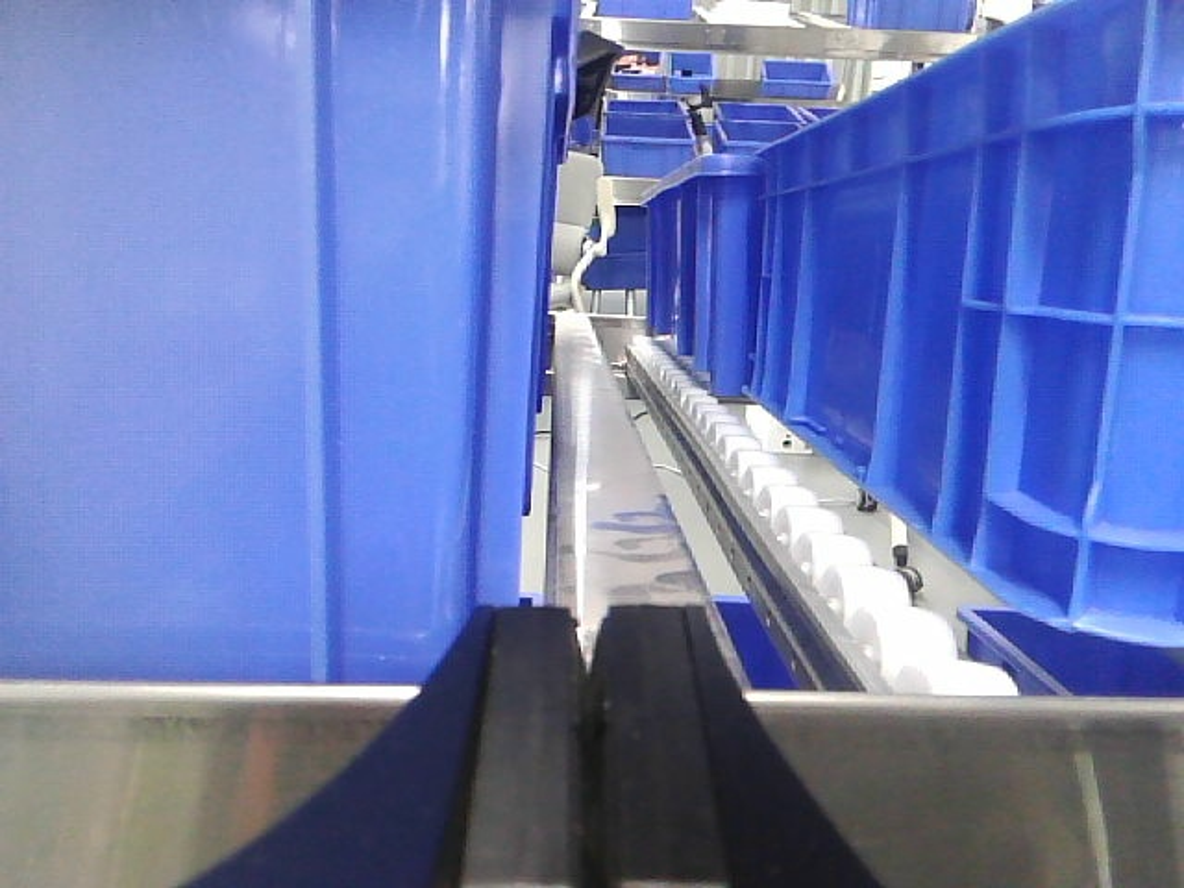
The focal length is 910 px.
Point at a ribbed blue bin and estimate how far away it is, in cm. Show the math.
Position in the image: (972, 304)
Endpoints: (968, 49), (968, 565)
Span in the image = 565 − 49 = 516 px
Real span ≈ 16.0 cm
Depth = focal length × real span / span in the image = 910 × 16.0 / 516 = 28.2 cm
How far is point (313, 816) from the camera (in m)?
0.071
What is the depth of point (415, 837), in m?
0.068
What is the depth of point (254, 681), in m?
0.210
